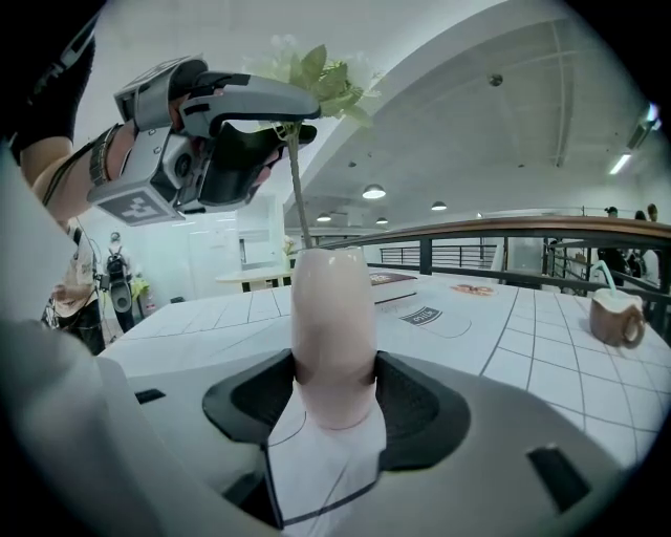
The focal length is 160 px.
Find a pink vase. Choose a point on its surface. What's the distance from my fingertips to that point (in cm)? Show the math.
Where the fingertips would meet: pixel (325, 344), depth ≈ 10.7 cm
Pink vase: pixel (333, 345), depth ≈ 8.1 cm
Forward = object depth − fingertip depth = 8.1 − 10.7 = -2.6 cm
Right of the fingertips ≈ 0.6 cm
Down from the fingertips ≈ -1.2 cm
Straight-line distance = √(forward² + right² + down²) = √((-2.6)² + 0.6² + (-1.2)²) = 2.9 cm
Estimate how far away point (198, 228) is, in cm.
261.7
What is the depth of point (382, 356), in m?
0.093
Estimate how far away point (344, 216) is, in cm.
567.6
